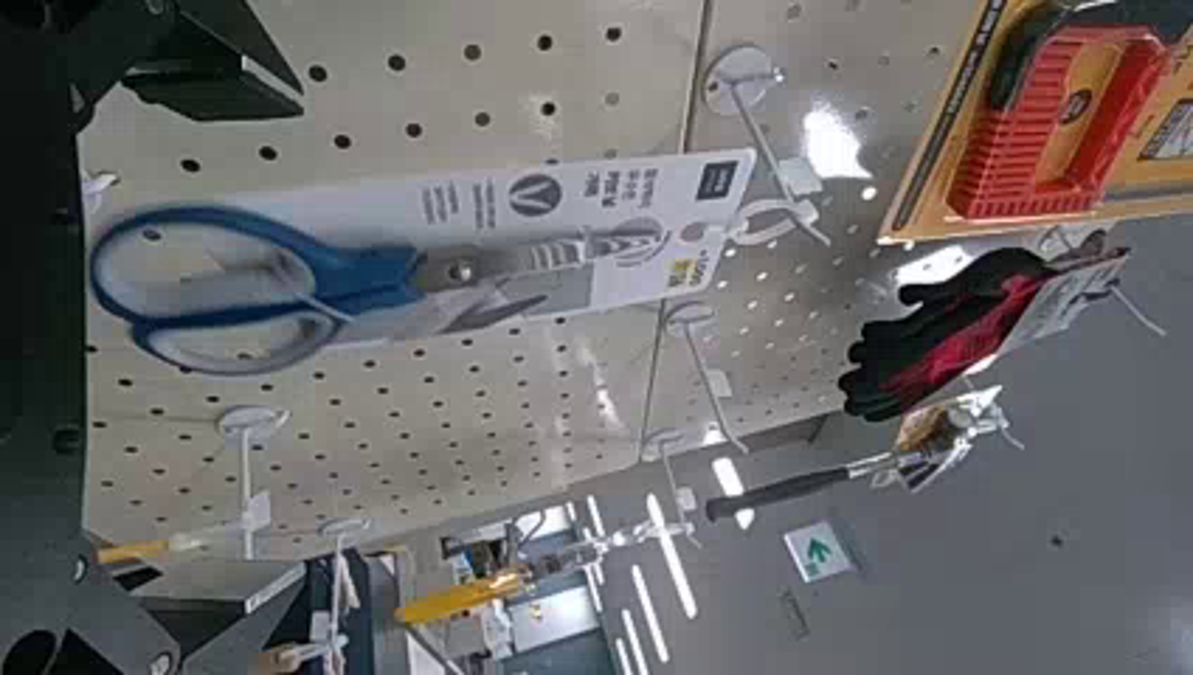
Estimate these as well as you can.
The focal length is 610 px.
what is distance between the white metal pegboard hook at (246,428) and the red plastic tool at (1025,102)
42.0 cm.

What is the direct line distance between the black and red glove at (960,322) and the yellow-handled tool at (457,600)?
40.2 cm.

